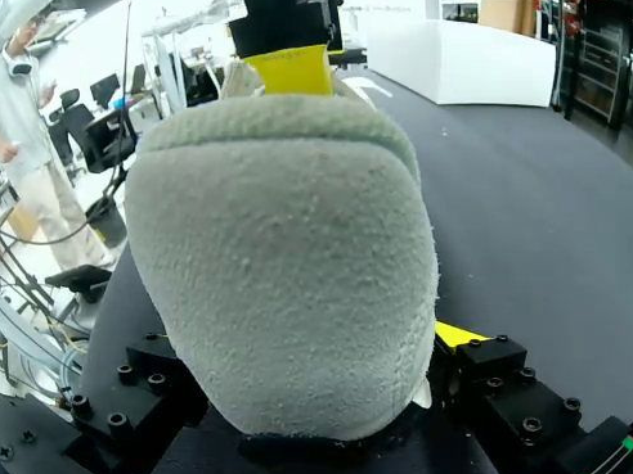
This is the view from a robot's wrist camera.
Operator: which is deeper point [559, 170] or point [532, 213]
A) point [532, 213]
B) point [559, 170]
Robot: B
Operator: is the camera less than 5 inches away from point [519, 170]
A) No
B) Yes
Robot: A
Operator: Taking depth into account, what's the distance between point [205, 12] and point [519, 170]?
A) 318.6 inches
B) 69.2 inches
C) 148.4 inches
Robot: B
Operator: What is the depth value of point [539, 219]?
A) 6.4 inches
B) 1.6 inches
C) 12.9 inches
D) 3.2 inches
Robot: A
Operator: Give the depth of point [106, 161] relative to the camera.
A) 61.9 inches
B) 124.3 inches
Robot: A
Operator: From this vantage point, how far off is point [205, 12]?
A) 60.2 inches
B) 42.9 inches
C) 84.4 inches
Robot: B
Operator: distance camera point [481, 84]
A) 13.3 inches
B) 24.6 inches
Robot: A
